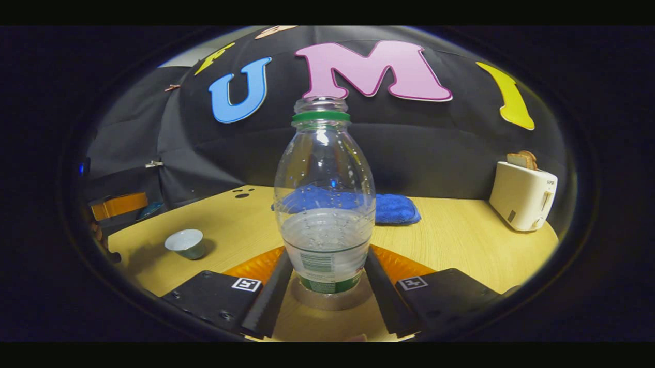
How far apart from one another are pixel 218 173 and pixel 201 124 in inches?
11.73

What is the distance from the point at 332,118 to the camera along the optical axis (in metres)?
0.095

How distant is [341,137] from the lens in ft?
0.321

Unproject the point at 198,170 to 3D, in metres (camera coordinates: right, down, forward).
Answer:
(-0.603, -0.090, 0.633)

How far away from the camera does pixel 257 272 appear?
0.091 meters

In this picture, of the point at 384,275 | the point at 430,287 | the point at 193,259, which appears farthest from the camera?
the point at 193,259

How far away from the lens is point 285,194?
9.7 centimetres

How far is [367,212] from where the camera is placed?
0.099 metres

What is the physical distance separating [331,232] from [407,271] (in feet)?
0.199

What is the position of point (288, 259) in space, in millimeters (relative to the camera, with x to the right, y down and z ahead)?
(-30, 64, 115)

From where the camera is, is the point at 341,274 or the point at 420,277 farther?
the point at 341,274

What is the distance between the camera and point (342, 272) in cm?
10.3

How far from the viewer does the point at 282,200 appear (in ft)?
0.323

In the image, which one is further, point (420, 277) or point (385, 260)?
point (385, 260)

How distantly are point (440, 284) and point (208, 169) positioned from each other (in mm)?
855

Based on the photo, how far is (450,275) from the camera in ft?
0.220

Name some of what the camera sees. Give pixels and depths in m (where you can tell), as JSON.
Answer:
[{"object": "table", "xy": [461, 241]}, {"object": "toaster", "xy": [522, 197]}, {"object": "bottle", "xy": [325, 205], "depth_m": 0.091}, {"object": "cup", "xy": [185, 243]}, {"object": "coaster", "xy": [328, 301]}, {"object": "blue cloth", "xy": [393, 209]}]

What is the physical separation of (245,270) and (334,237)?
6.6cm
